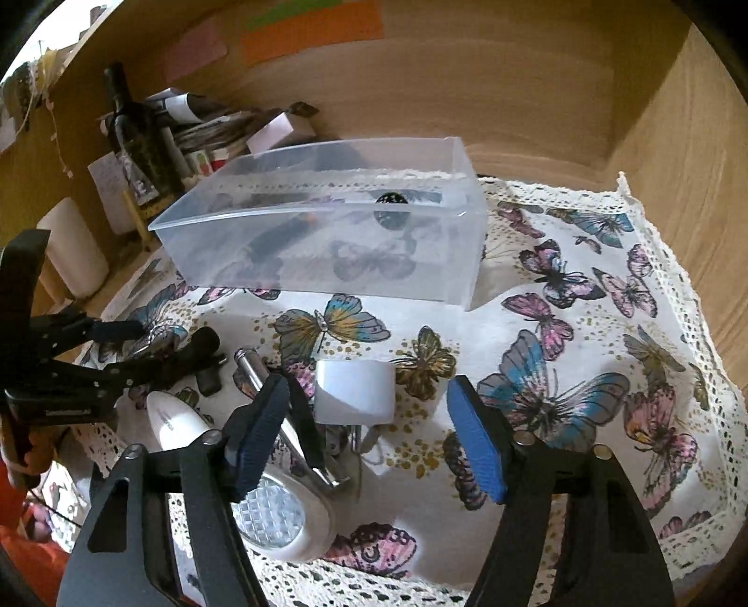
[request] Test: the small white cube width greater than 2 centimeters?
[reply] yes
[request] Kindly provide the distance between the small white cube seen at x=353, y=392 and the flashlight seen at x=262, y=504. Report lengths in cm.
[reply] It comes to 6.3 centimeters.
